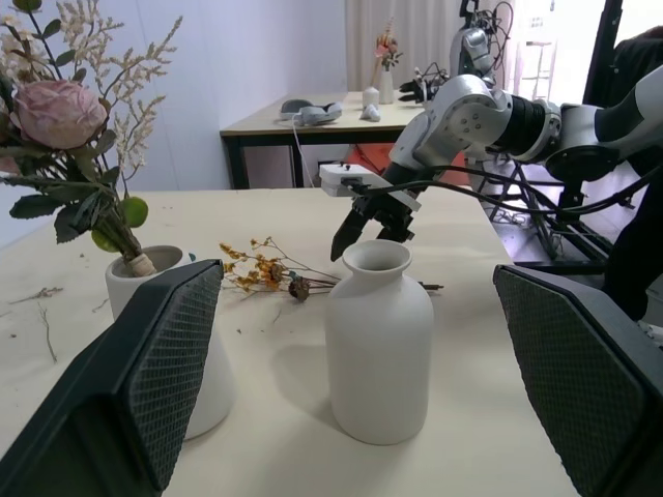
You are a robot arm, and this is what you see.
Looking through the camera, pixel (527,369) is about 0.09 m away.
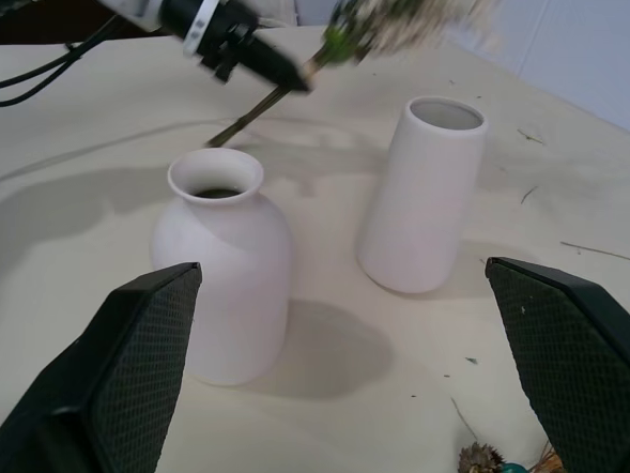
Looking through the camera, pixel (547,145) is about 0.55 m away.
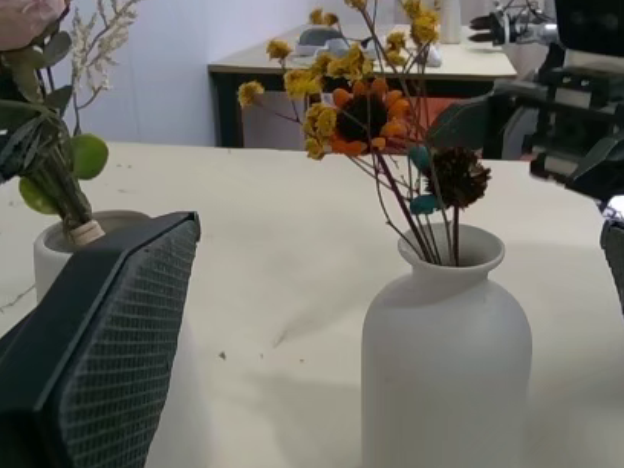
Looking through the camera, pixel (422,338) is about 0.25 m away.
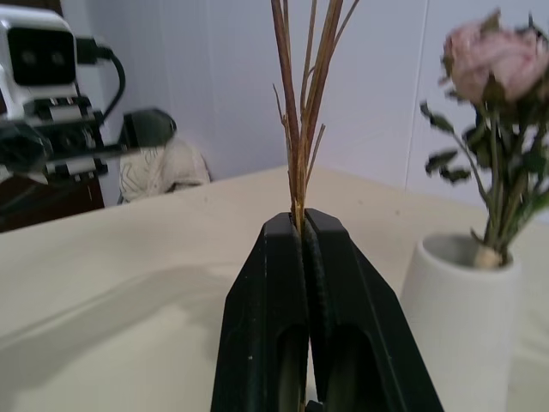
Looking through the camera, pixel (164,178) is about 1.15 m away.
